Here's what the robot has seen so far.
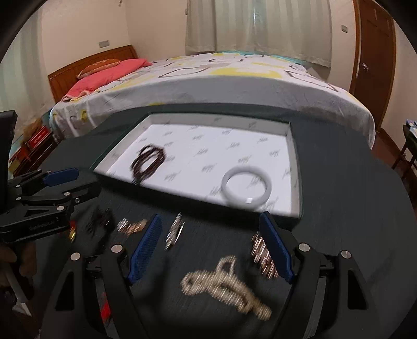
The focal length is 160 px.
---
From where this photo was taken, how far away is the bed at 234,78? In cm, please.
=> 42.7 cm
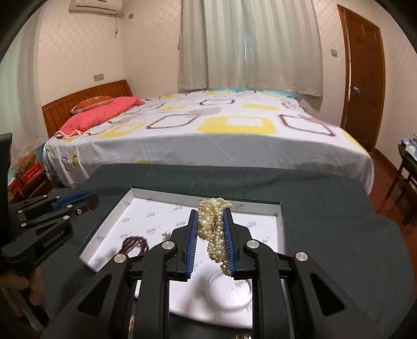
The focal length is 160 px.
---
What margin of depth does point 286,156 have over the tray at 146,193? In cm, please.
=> 7.9 cm
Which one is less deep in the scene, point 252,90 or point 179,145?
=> Point 179,145
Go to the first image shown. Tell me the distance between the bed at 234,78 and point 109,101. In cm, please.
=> 57.7 cm
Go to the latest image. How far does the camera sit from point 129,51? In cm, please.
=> 148.0 cm
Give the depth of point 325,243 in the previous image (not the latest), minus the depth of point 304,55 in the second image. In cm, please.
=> -95.5 cm
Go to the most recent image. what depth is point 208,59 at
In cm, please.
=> 136.9 cm
